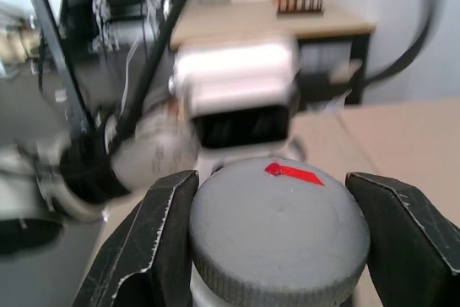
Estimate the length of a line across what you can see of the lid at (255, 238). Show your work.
Real span ≈ 4.4 cm
Edges: (189, 222), (364, 266)
Span in pixels = √((364 - 189)² + (266 - 222)²) = 180 px
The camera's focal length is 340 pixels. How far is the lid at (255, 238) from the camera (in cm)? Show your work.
Distance from the camera = focal length · real span / span in pixels = 340 · 4.4 / 180 = 8.3 cm
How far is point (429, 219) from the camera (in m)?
0.067
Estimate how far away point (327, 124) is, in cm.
64.6
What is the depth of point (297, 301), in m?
0.074
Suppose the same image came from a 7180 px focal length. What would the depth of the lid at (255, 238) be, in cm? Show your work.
Distance from the camera = focal length · real span / span in pixels = 7180 · 4.4 / 180 = 175.5 cm
